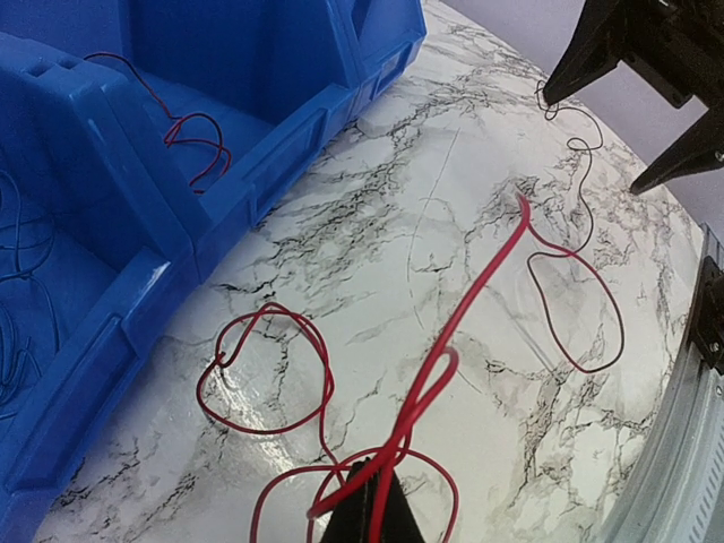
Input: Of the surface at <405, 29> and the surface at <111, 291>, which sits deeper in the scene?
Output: surface at <405, 29>
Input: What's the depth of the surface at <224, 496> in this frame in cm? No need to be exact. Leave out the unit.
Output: 14
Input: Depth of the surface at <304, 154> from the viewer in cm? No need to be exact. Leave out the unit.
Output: 21
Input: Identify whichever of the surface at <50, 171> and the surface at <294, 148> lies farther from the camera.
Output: surface at <294, 148>
